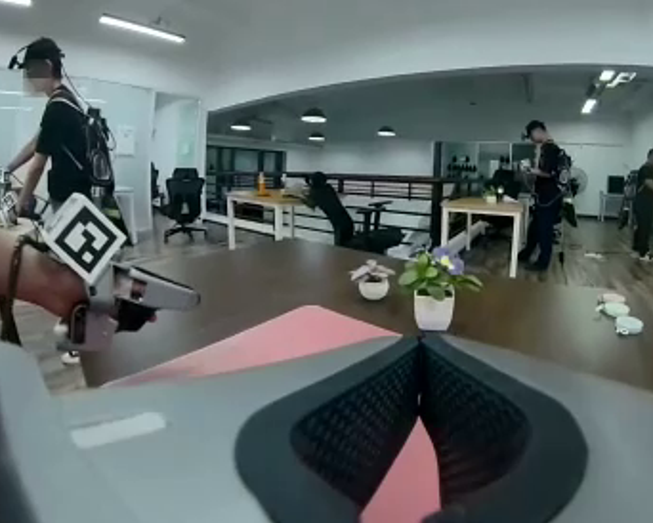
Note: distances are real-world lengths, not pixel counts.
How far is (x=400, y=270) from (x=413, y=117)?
4.66 metres

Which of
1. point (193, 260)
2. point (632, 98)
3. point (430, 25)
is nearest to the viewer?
point (193, 260)

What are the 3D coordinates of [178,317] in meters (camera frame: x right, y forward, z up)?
(-0.286, 0.579, -0.113)

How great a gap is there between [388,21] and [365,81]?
0.72m

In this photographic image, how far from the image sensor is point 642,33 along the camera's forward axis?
2.909ft

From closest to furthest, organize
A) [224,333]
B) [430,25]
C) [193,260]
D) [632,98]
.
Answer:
1. [224,333]
2. [193,260]
3. [430,25]
4. [632,98]

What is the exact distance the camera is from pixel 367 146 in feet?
15.59

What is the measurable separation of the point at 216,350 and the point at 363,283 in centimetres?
29.8

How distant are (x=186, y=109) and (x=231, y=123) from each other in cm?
91.9

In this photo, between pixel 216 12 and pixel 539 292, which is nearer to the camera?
pixel 539 292

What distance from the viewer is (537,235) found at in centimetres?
242.2

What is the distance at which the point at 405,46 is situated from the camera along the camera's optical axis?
2.36 m

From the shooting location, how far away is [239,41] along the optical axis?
13.054ft

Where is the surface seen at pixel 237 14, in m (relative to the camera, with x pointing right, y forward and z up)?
(-1.679, 3.600, 3.630)

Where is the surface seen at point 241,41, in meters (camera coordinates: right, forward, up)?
(-1.622, 3.954, 3.383)

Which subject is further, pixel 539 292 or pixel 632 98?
pixel 632 98

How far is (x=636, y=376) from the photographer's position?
0.25 meters

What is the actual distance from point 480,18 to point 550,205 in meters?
2.02

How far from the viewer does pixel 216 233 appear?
4608 mm

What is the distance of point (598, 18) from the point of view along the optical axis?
109.5 cm

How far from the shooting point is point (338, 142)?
5.03 metres

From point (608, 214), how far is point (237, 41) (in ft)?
23.45
